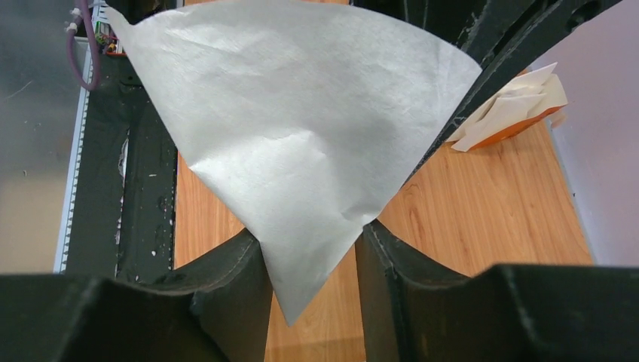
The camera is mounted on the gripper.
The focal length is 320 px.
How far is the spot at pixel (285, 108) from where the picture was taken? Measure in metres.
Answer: Around 0.091 m.
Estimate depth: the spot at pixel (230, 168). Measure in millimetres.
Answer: About 98 mm.
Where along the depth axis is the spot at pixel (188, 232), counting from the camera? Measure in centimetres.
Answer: 43.4 cm.
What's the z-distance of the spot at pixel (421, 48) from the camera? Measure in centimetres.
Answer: Depth: 8.6 cm.
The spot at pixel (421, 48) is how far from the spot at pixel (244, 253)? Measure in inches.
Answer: 2.9 in
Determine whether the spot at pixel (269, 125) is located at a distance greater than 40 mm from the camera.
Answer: yep
